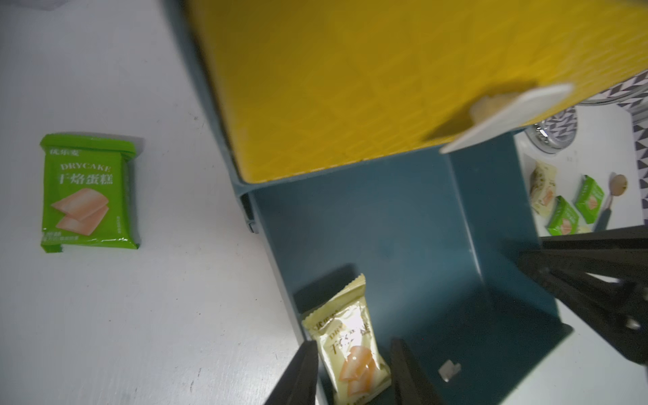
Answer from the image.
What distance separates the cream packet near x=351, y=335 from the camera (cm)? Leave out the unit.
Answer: 15.9
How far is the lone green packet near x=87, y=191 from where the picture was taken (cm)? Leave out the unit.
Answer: 17.2
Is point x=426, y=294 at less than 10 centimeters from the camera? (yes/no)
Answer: no
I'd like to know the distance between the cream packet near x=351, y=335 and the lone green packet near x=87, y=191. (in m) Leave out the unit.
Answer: 0.221
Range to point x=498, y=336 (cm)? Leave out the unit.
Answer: 19.5
